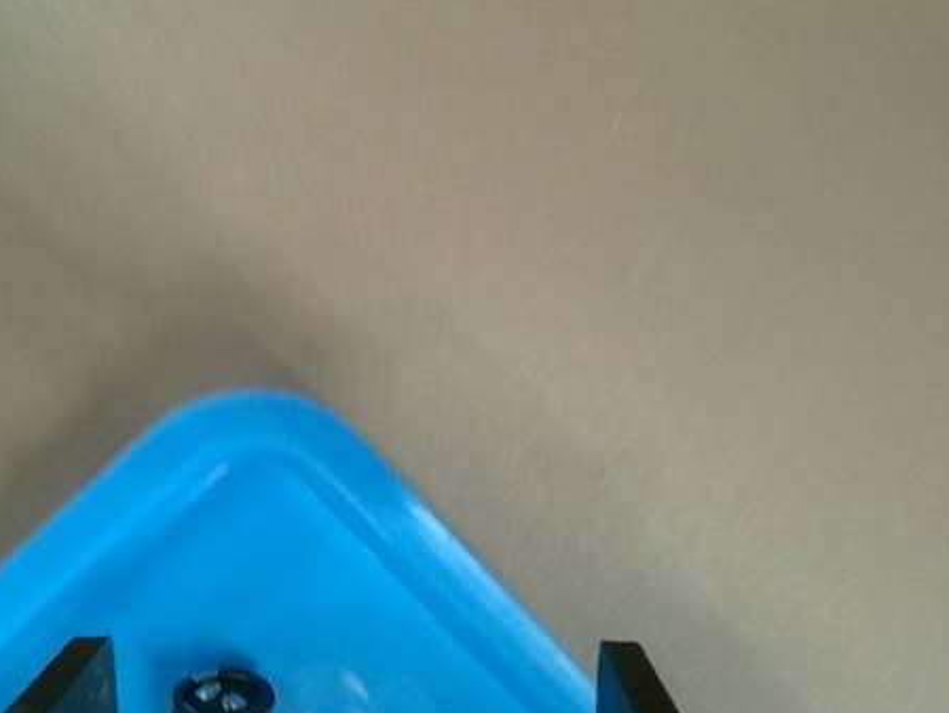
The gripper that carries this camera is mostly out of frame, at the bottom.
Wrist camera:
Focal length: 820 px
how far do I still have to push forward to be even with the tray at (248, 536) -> 7.6cm.
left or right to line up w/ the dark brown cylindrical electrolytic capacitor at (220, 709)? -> Left.
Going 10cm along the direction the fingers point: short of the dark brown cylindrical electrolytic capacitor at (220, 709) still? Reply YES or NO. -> NO.
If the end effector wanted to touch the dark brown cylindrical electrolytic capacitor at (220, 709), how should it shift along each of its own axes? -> 4.2cm to the left, 3.7cm down, 6.0cm forward.
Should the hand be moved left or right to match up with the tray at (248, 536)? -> Left.
